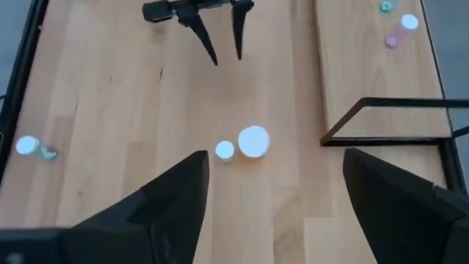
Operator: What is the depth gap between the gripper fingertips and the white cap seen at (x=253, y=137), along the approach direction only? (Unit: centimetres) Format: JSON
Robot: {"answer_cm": 28.3}
